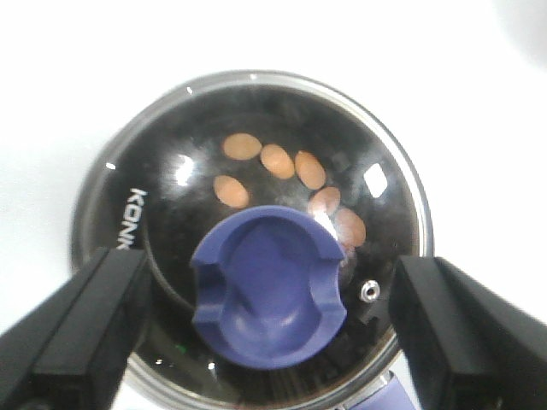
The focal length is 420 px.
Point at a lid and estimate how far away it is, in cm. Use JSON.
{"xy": [234, 143], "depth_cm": 26.8}
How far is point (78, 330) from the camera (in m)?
0.07
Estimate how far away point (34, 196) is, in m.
0.27
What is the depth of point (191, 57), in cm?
27.5
